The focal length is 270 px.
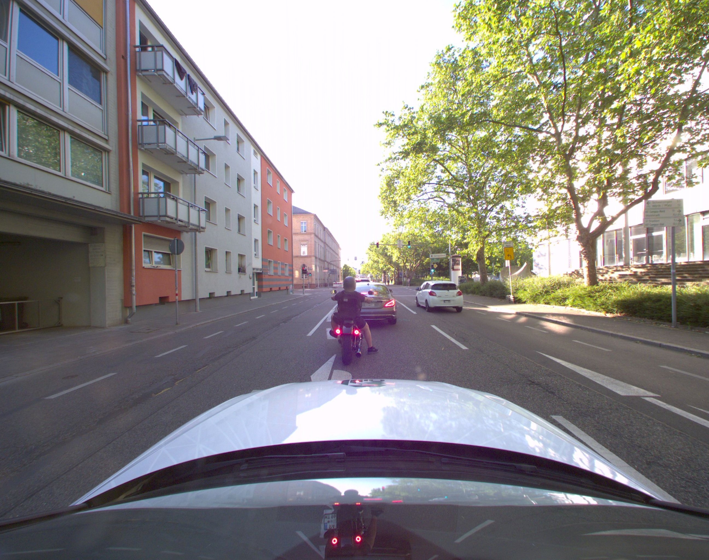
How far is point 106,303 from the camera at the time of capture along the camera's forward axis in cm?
900

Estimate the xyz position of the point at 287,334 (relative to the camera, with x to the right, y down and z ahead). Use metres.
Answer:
(-2.08, 1.61, 7.64)

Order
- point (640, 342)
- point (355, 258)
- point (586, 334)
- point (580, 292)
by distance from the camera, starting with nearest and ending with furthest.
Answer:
1. point (640, 342)
2. point (586, 334)
3. point (580, 292)
4. point (355, 258)

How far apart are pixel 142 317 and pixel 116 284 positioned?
170 centimetres

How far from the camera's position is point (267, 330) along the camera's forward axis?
8.50 metres

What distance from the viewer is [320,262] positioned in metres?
55.7

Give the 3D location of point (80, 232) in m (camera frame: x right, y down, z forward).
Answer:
(-9.15, -1.50, 8.71)

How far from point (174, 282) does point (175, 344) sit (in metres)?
6.32

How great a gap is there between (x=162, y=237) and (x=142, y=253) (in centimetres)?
133

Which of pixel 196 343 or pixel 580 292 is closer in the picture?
pixel 196 343

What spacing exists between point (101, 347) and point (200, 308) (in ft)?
24.9

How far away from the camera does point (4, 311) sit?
8520 mm

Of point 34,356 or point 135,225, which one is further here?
point 135,225

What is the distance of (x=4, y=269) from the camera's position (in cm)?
924

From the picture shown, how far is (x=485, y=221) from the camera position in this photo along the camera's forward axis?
2134 cm

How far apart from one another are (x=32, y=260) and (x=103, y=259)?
8.67 feet

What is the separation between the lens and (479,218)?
57.6 feet

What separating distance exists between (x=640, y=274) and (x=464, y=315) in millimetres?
13092

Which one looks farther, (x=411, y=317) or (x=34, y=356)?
(x=411, y=317)

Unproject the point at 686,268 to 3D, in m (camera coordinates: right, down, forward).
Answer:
(17.19, -0.53, 13.93)

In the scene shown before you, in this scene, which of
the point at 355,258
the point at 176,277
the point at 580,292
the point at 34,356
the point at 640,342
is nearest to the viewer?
the point at 34,356

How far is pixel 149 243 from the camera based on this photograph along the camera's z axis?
11.0 meters

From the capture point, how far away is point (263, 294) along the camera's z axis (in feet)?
75.3
